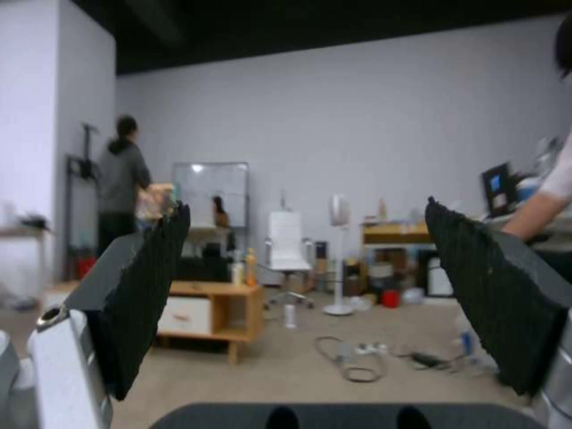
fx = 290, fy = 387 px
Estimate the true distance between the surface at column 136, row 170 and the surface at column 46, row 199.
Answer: approx. 1.69m
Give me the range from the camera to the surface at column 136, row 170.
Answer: approx. 3.11m
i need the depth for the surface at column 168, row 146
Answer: approx. 5.60m
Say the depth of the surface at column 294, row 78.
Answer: approx. 5.17m
